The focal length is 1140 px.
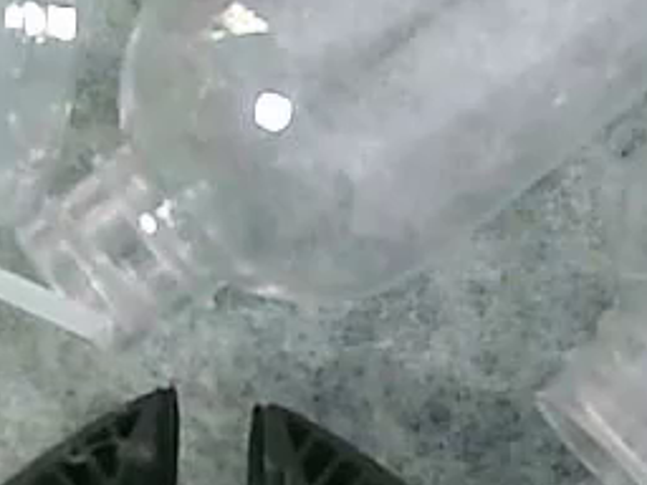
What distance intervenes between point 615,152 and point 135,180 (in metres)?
0.060

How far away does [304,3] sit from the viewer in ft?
0.462

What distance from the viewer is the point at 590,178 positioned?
14.5 cm

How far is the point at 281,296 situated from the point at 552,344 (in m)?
0.034

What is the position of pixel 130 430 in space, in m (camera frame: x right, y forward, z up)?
(-0.020, 0.117, -0.019)

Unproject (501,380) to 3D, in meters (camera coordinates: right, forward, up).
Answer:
(0.022, 0.142, -0.017)

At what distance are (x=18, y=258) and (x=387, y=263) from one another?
0.153ft

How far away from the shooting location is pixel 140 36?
5.61 inches

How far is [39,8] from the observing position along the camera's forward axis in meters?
0.142

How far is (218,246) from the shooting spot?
0.455ft

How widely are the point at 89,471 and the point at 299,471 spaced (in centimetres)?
2.3

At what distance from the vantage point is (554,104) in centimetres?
14.4

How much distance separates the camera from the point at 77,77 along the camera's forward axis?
0.470 feet

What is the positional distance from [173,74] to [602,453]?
0.070 metres

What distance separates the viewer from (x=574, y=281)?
0.470 feet

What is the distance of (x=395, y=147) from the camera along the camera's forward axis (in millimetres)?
141

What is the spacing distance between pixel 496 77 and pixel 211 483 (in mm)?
62

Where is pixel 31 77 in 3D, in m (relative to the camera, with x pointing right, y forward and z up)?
(-0.036, 0.141, 0.021)
